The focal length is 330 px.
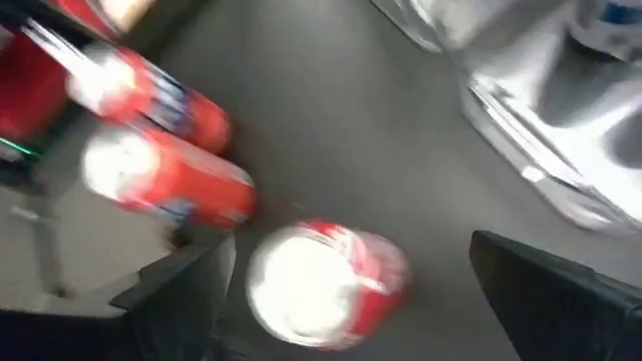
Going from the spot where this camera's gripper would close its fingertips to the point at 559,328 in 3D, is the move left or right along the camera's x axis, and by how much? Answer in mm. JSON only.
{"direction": "right", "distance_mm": 42}

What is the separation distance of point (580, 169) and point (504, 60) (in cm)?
10.1

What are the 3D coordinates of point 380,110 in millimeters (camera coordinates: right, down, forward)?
(53, -65, 293)

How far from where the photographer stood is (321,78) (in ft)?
1.066

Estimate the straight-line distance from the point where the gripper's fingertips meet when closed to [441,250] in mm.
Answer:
166

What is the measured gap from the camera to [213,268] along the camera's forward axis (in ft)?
0.295

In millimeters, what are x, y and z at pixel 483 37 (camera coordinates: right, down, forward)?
(134, -121, 268)

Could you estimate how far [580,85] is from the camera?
234 millimetres

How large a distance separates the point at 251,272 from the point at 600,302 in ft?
0.935

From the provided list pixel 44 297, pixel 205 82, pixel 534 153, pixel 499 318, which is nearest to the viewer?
pixel 499 318

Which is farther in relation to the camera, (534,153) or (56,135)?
(56,135)

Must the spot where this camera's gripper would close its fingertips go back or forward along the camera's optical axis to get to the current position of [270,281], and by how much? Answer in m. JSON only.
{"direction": "forward", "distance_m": 0.055}

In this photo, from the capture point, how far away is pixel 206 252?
0.281 ft

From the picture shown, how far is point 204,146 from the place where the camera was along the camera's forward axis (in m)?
0.322

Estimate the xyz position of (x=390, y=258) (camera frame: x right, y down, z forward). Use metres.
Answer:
(0.046, 0.050, 0.218)

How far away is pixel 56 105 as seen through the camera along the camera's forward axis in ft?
1.511

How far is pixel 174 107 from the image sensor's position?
0.912 ft

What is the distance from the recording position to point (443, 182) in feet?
0.850

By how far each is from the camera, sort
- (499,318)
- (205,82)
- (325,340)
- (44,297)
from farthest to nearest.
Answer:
(44,297)
(205,82)
(325,340)
(499,318)

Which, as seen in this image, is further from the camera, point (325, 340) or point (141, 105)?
point (141, 105)

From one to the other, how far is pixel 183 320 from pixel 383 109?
0.830 feet

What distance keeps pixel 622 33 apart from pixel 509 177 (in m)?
0.109

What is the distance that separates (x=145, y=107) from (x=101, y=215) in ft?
0.808

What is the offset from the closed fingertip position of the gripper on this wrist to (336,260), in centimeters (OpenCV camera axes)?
(-0.3, 1.8, 4.5)

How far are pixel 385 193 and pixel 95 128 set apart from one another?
432 millimetres

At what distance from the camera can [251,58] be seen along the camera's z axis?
0.368m

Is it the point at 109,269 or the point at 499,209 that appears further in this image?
the point at 109,269
